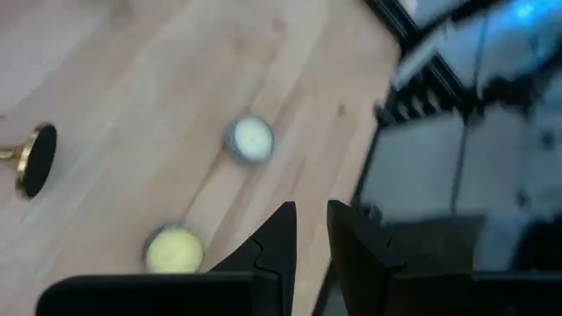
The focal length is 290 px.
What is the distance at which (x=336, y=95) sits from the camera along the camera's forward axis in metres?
0.504

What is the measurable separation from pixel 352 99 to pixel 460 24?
0.286 m

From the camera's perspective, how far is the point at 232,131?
14.01 inches

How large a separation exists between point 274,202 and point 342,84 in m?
0.259

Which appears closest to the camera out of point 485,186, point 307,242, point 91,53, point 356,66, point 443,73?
point 91,53

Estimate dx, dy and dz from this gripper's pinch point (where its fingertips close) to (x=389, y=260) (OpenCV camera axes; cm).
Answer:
(1.3, 0.3, -4.8)

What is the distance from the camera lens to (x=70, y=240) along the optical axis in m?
0.272

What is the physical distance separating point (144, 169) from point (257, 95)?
18.5 centimetres

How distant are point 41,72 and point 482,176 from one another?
8.483 feet

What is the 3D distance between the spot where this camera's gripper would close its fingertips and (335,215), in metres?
0.020

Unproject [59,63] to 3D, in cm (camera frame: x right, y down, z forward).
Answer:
(-23.0, -10.0, 28.8)

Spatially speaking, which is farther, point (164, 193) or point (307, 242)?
point (307, 242)

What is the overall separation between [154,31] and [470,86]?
2.475 ft

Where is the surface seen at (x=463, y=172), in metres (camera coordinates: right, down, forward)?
(1.315, 0.082, 2.062)

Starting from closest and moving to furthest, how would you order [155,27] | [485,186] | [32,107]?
[32,107], [155,27], [485,186]

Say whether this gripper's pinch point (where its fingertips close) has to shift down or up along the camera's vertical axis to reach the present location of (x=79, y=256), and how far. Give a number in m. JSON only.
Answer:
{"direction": "down", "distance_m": 0.074}

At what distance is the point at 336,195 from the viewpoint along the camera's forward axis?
0.468 metres

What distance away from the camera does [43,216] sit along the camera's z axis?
10.40 inches

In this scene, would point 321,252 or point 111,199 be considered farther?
point 321,252

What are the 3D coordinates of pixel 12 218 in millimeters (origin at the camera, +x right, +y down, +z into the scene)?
(-243, 51, 253)

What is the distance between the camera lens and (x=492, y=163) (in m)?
2.110

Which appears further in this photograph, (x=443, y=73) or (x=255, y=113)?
(x=443, y=73)

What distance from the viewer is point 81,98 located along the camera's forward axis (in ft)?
0.965

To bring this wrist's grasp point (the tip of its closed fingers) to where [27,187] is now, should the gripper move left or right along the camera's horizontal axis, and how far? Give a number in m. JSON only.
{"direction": "left", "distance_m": 0.211}

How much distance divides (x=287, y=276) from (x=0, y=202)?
0.310 metres

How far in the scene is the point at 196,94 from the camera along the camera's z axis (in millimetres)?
363

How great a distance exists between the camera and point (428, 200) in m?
1.827
